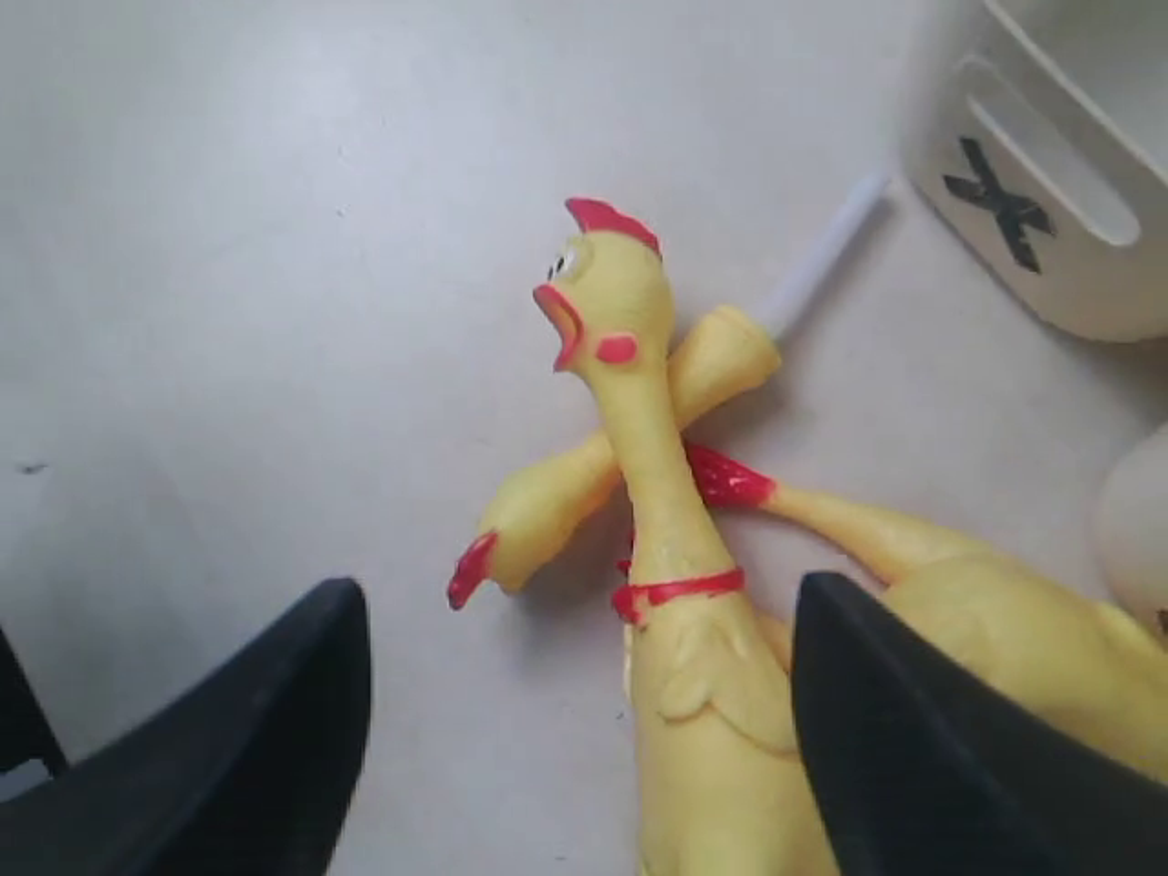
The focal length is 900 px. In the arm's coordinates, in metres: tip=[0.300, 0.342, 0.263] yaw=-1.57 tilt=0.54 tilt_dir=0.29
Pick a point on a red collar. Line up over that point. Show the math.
Red collar: at (630, 597)
Spot straight below the gripper: (670, 587)
Offset right in the image ≈ -0.015 m
Offset up in the image ≈ -0.004 m
Image right, in the arm's axes = (cos(yaw), sin(yaw)) = (cos(-1.57), sin(-1.57)) = (0.001, -1.000)
Image up, in the arm's axes = (-sin(yaw), cos(yaw)) = (1.000, 0.001)
Move = offset right × image right + offset up × image up = -0.015 × (0.001, -1.000) + (-0.004) × (1.000, 0.001) = (-0.004, 0.015) m
Goal = tip + move = (0.300, 0.342) + (-0.004, 0.015) = (0.296, 0.357) m
Distance to move = √((-0.004)² + 0.015²) = 0.016 m
Lined up before moving (within 0.02 m)? 0.016 < 0.02, so yes
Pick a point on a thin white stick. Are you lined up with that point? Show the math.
Thin white stick: at (780, 311)
Spot straight below the gripper: (670, 587)
Offset right in the image ≈ 0.045 m
Offset up in the image ≈ 0.121 m
Image right, in the arm's axes = (cos(yaw), sin(yaw)) = (cos(-1.57), sin(-1.57)) = (0.001, -1.000)
Image up, in the arm's axes = (-sin(yaw), cos(yaw)) = (1.000, 0.001)
Move = offset right × image right + offset up × image up = 0.045 × (0.001, -1.000) + 0.121 × (1.000, 0.001) = (0.121, -0.045) m
Goal = tip + move = (0.300, 0.342) + (0.121, -0.045) = (0.421, 0.297) m
Distance to move = √(0.121² + (-0.045)²) = 0.129 m
Lined up (within 0.02 m)? 0.129 ≥ 0.02, so no
